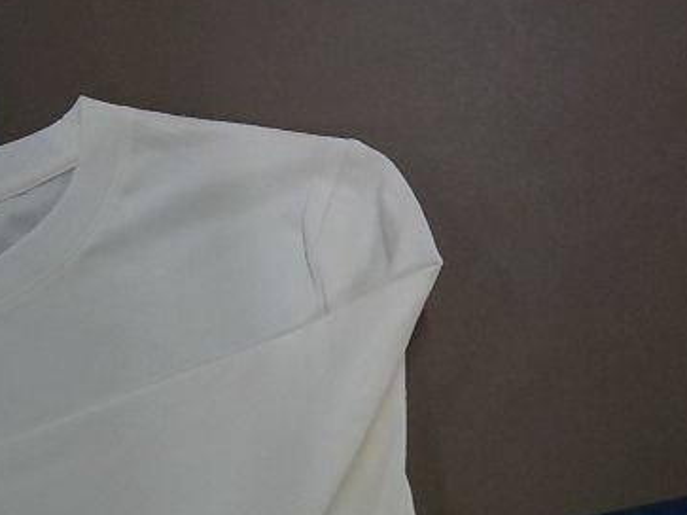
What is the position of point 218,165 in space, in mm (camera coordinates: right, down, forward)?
(-61, -44, 427)

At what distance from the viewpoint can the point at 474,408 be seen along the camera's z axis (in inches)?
15.53

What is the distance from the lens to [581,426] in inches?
15.39

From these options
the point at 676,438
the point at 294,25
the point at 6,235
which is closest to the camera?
the point at 676,438

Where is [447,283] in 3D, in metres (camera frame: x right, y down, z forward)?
(0.049, 0.012, 0.410)

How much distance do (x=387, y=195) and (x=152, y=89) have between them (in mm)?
130

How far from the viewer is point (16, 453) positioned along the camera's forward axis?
0.391 m

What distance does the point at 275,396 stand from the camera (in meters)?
0.396

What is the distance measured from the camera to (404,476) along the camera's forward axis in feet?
1.243

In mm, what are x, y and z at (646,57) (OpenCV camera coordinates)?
(148, -97, 437)

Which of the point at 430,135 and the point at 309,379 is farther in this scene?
the point at 430,135

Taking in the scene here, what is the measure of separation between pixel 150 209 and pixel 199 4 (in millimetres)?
111

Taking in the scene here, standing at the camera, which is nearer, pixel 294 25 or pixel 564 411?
pixel 564 411

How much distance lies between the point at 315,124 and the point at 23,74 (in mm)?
150

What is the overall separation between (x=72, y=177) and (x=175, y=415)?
0.128 m

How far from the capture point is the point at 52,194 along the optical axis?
425mm

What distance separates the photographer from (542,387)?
0.396 metres

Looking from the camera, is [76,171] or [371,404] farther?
[76,171]

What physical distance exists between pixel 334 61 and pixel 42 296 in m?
0.182

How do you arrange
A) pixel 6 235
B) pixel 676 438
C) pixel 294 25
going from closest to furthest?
pixel 676 438, pixel 6 235, pixel 294 25

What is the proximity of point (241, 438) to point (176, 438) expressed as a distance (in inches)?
1.16

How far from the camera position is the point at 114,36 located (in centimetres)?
44.8

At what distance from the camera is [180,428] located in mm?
393
